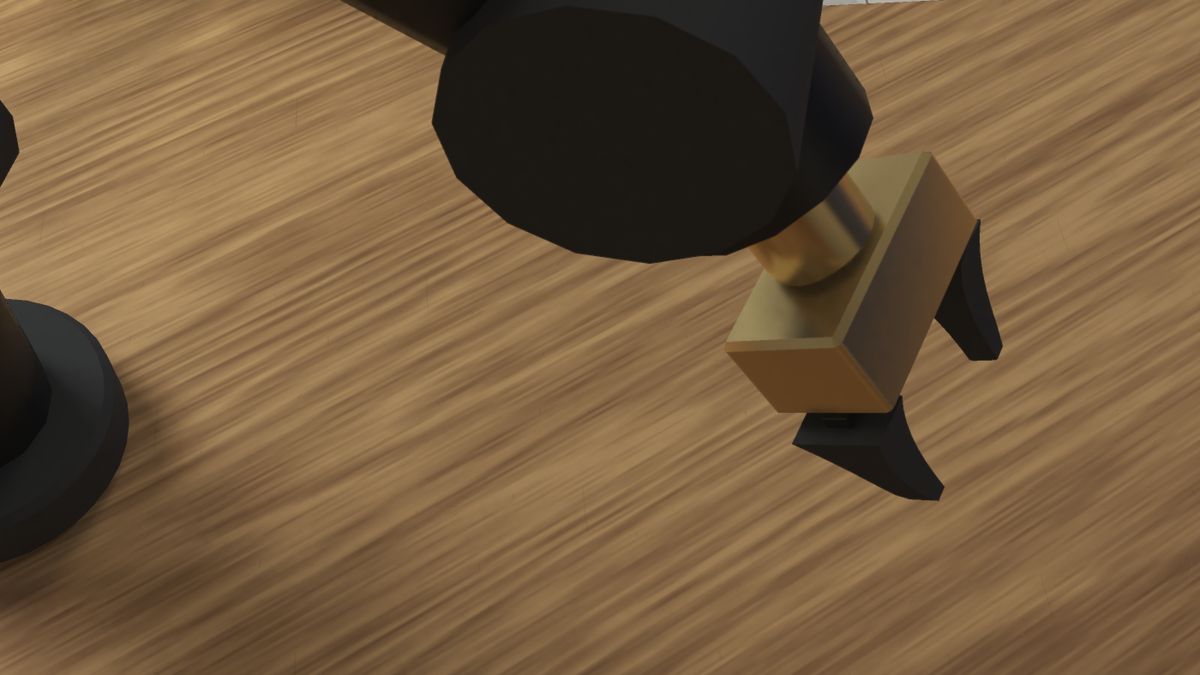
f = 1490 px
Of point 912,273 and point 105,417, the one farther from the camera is point 105,417.
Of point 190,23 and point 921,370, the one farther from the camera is point 190,23.
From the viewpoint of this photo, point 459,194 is 85.0 centimetres away.
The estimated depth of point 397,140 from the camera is 87.4 centimetres.
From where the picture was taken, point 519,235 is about 83.3 centimetres away.
